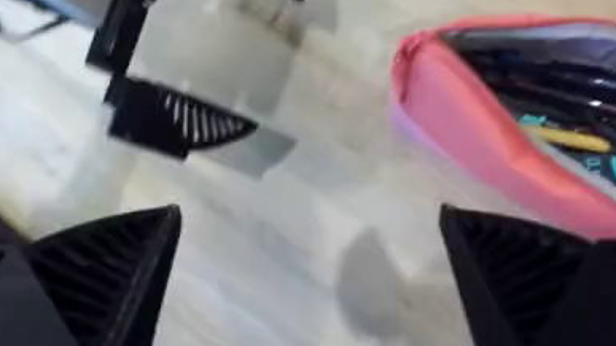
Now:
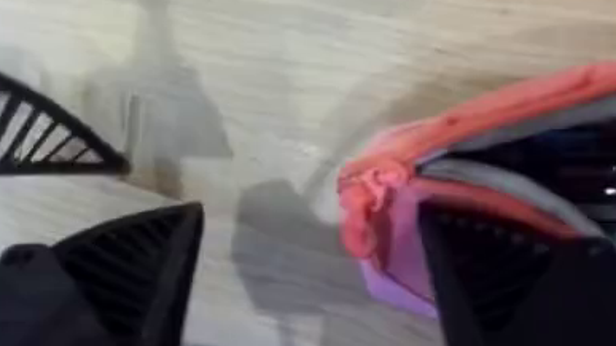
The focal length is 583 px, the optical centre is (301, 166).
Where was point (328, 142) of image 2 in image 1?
[395, 40]
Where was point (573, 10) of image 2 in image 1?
[547, 6]
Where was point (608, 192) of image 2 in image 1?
[529, 89]
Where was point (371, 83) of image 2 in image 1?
[429, 14]
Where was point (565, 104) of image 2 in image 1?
[515, 22]
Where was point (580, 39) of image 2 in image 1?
hidden
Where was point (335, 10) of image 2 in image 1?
out of view
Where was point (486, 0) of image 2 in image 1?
out of view
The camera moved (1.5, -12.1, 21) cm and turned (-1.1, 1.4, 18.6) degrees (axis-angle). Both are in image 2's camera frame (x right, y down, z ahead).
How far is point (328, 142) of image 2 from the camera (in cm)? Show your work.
Match in image 1: (395, 40)
Lens distortion: small
Corrected for the turn = (395, 40) rotated by (1.1, -1.4, -18.6) degrees = (334, 8)
Parallax in y = 8 - 142 = -134 px
Pixels from centre = 8 - 166 = -158 px
Depth = (focal length * move down - pixels from centre * move ahead) / parallax = (583 * (-12.1) - (-158) * 21) / (-134) = (-7054.3 - (-3318)) / (-134) = -3736.3 / (-134) = 27.9 cm
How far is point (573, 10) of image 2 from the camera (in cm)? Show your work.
Match in image 1: (547, 6)
Lens distortion: small
Corrected for the turn = (547, 6) rotated by (1.1, -1.4, -18.6) degrees = (467, -72)
Parallax in x = 467 - 573 = -106 px
Pixels from centre = 467 - 301 = 166 px
Depth = (focal length * move right - pixels from centre * move ahead) / parallax = (583 * 1.5 - 166 * 21) / (-106) = (874.5 - 3486) / (-106) = -2611.5 / (-106) = 24.6 cm
